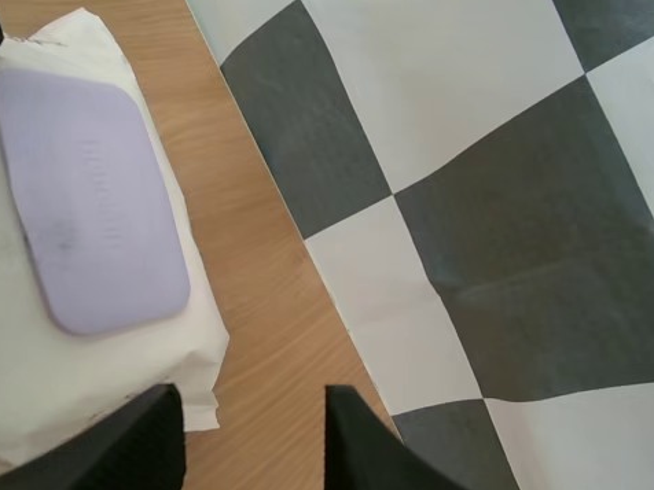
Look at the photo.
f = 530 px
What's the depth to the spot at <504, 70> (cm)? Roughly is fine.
The depth is 28 cm.
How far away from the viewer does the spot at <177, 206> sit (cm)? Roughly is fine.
Close to 27 cm.
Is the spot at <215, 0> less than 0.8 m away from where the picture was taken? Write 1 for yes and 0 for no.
1
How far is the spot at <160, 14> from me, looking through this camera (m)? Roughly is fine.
0.40 m.
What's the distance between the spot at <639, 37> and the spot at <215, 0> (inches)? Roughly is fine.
Best guess: 12 in.
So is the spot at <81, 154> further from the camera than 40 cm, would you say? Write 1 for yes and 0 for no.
0
